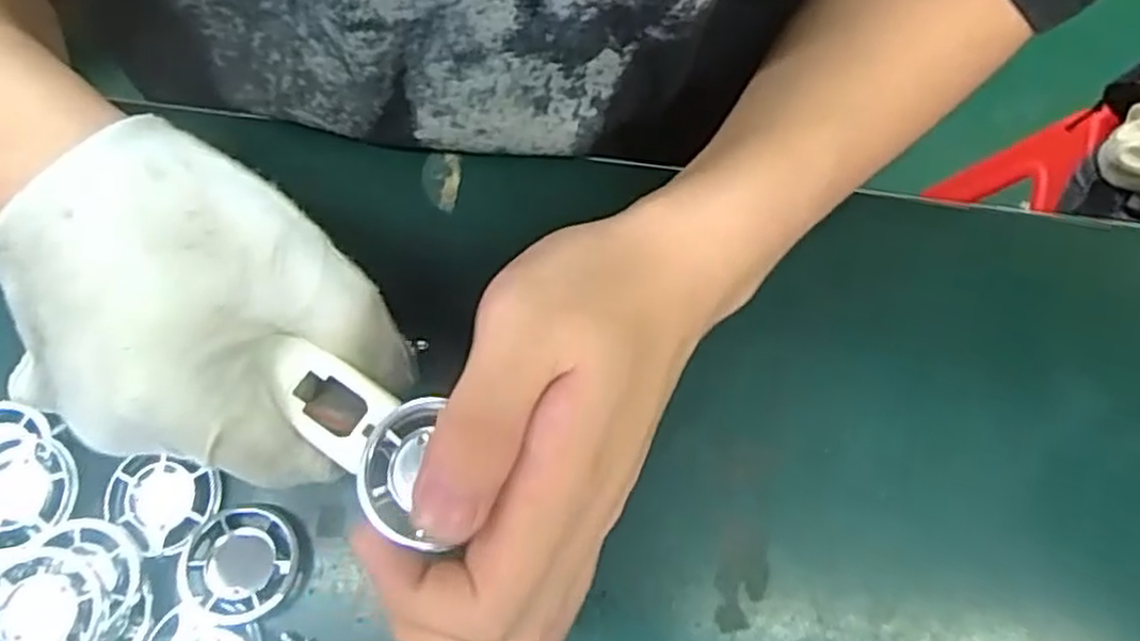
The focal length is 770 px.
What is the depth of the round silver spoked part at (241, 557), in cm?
26.9
